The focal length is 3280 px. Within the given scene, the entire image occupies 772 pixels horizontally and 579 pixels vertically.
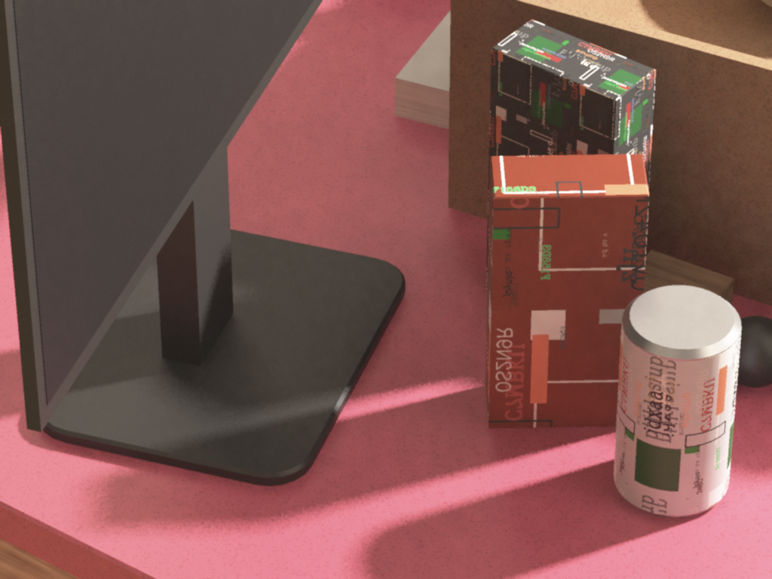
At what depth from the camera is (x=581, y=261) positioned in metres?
1.86

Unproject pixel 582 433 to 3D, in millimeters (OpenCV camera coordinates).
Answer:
(115, 85, 1927)

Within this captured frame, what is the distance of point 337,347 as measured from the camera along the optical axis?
6.483 feet

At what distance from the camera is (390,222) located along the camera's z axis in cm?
209.5

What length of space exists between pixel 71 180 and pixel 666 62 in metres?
0.45

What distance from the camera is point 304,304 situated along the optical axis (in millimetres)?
2010

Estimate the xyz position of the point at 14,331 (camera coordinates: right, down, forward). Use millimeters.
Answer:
(-227, 26, 2006)

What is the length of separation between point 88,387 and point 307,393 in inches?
5.13

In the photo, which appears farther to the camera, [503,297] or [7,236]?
[7,236]

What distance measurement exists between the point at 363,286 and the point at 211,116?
210 millimetres

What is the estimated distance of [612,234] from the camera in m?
1.85

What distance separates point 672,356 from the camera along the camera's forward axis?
1.79 metres

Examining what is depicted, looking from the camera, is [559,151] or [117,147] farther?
[559,151]

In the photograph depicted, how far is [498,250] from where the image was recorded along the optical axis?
72.88 inches

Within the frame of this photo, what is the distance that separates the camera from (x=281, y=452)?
1.90 metres

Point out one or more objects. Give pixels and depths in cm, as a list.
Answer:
- can [676, 400]: 181.1 cm
- monitor [140, 180]: 176.4 cm

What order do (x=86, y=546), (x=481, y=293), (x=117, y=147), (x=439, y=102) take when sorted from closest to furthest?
(x=117, y=147) < (x=86, y=546) < (x=481, y=293) < (x=439, y=102)

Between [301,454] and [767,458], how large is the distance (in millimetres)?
271
